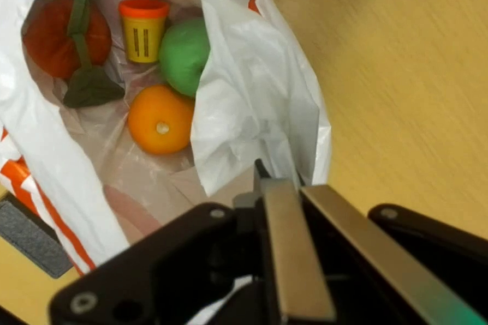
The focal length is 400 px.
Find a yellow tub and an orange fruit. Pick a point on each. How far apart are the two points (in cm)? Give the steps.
Yellow tub: at (143, 38), depth ≈ 38.1 cm
Orange fruit: at (161, 120), depth ≈ 40.4 cm
Offset across the image ≈ 7.9 cm
Depth offset = 40.4 − 38.1 = 2.3 cm
Distance = √(offset across the image² + depth offset²) = √(7.9² + 2.3²) = 8.2 cm
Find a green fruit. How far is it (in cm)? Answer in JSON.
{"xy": [183, 56], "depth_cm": 36.6}
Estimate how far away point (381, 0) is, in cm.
41.2
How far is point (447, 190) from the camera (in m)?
0.49
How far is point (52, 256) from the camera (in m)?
0.53
